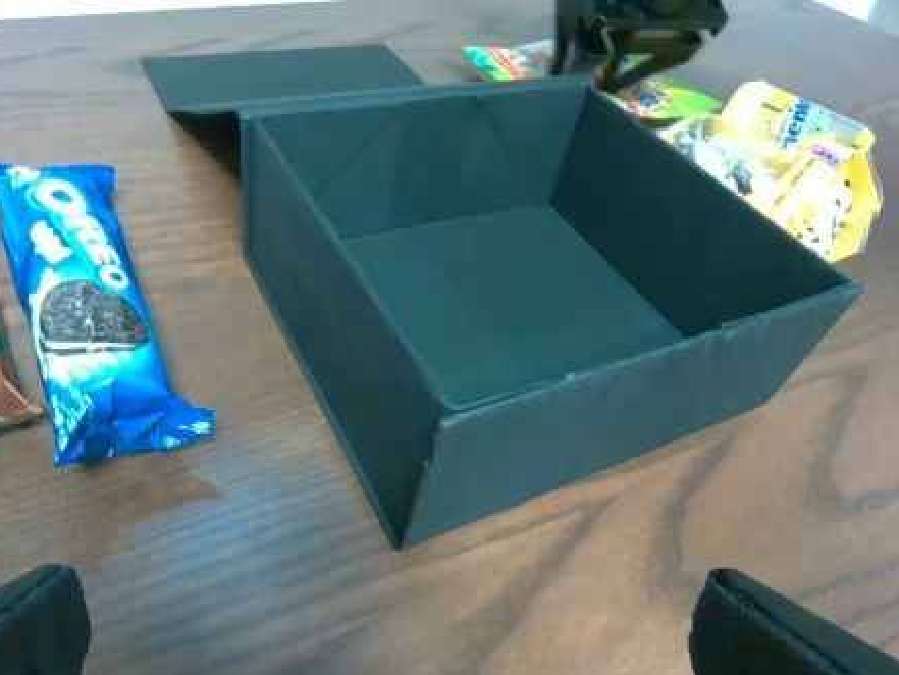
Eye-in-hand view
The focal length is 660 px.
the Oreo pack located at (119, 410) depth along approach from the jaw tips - 133 mm
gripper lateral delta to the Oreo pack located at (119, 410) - 93 mm left
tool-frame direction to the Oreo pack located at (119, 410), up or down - down
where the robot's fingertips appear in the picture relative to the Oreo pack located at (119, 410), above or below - below
